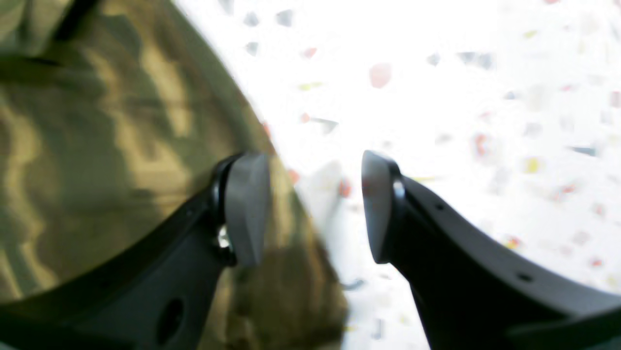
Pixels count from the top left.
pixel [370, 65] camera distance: 11.6 cm
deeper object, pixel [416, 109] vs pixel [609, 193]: pixel [609, 193]
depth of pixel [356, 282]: 13.8 cm
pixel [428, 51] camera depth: 11.8 cm
